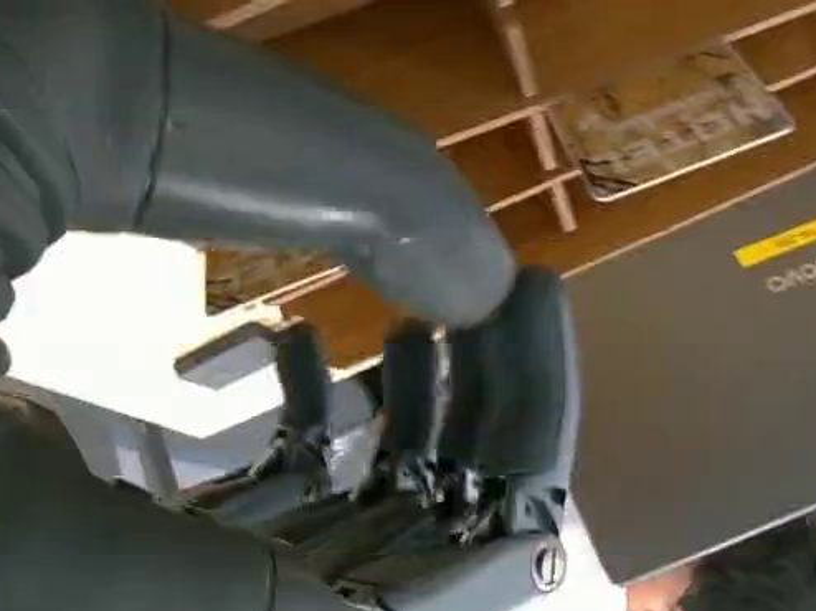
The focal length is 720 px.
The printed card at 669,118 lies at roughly 193 mm from the camera.
